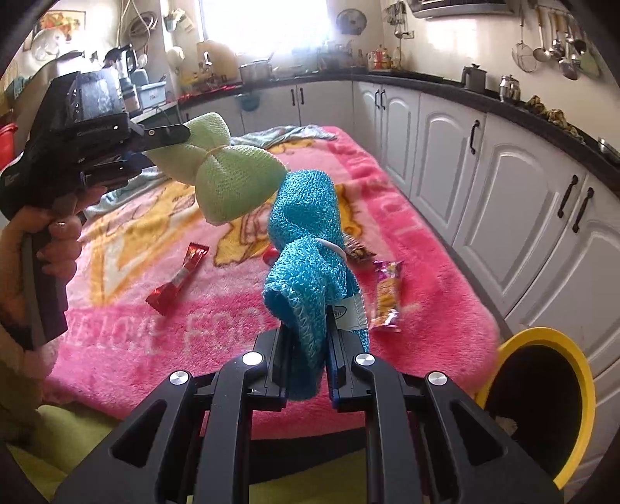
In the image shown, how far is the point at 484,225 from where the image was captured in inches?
26.37

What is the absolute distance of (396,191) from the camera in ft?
1.248

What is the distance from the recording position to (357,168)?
44.0cm

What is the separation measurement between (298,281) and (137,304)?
27.5 cm

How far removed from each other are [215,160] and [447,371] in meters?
0.268

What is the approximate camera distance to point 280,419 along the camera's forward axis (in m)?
0.155

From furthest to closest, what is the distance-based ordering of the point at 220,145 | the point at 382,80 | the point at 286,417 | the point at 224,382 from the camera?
the point at 382,80 > the point at 220,145 > the point at 286,417 > the point at 224,382

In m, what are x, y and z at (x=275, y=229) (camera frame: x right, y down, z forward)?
(-0.021, -0.016, 0.151)

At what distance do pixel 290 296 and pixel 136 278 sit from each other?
1.032 ft

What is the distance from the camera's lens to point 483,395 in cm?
17.3

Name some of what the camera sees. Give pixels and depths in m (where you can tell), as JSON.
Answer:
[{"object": "turquoise knitted mesh scrubber", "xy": [306, 248]}, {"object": "pink plush blanket", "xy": [426, 278], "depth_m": 0.238}]

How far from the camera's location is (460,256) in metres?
0.848

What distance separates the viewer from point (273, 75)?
1452 millimetres

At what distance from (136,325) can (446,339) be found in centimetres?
33.9

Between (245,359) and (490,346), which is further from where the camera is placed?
(490,346)

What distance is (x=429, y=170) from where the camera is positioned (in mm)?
938

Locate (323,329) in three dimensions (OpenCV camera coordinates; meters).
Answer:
(0.006, 0.030, 0.092)

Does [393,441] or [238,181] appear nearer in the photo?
[393,441]
